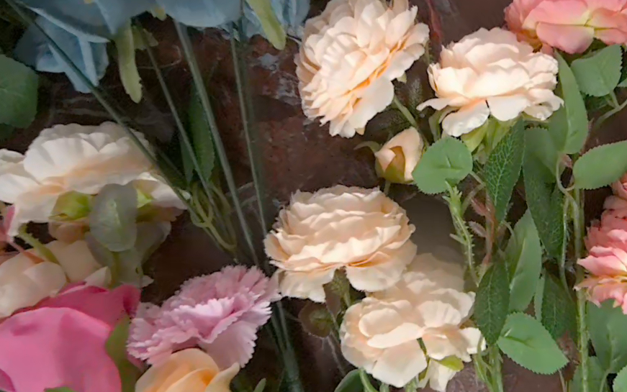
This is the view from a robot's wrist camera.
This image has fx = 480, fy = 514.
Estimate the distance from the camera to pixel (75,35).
24.4 centimetres.
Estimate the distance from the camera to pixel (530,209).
21.9 centimetres.
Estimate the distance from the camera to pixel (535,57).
22.4 centimetres.
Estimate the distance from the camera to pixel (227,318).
23.6 centimetres.
